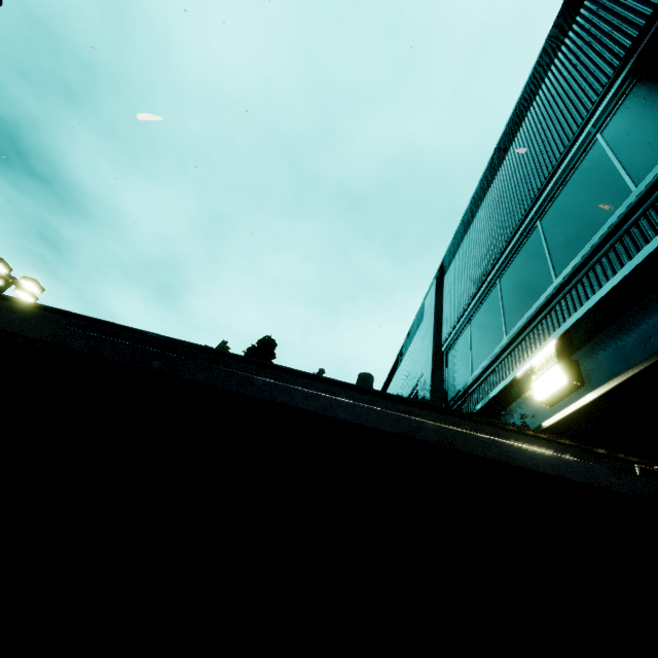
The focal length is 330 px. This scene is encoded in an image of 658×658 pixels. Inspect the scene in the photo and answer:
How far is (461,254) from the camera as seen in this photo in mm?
7922

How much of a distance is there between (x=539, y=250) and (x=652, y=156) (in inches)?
64.9

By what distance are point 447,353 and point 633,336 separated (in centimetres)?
490

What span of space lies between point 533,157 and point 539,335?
3.18 metres

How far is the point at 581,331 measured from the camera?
115 inches

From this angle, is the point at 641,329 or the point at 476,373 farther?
the point at 476,373

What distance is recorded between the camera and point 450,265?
8.63 m

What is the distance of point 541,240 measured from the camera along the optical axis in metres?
4.55

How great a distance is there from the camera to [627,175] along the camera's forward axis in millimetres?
3160

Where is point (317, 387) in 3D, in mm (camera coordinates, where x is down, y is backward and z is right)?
(309, -1750, -63)

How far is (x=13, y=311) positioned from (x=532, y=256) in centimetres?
555

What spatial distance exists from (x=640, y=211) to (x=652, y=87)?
1.46 metres

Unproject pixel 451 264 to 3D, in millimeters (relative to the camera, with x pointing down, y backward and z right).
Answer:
(-1671, -8555, 3195)

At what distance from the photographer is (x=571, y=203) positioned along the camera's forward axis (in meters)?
4.05

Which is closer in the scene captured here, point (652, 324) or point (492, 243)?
point (652, 324)

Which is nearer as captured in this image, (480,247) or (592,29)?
(592,29)

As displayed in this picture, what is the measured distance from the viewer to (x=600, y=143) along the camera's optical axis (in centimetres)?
374

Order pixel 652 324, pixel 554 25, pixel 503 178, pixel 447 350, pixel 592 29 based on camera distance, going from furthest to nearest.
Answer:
pixel 447 350 → pixel 503 178 → pixel 554 25 → pixel 592 29 → pixel 652 324

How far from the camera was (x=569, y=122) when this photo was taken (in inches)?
170

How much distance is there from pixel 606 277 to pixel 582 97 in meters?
2.80

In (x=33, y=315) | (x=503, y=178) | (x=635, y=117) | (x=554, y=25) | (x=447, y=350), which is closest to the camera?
(x=33, y=315)

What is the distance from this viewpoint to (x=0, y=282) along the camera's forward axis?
46.9 ft

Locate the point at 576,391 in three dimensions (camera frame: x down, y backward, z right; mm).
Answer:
(567, -2998, 2253)
